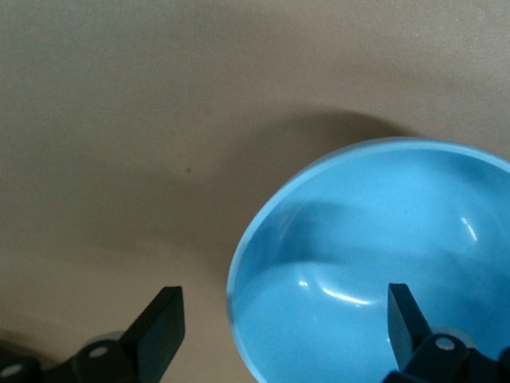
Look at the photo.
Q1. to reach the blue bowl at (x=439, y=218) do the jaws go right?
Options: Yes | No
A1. Yes

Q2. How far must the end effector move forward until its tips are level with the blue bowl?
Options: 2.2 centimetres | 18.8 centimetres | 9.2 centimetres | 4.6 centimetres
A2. 2.2 centimetres

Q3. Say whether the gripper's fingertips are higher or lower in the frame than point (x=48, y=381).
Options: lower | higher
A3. higher

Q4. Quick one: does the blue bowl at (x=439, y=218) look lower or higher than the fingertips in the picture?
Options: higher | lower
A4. higher

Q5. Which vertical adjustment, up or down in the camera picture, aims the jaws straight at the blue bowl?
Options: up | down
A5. up

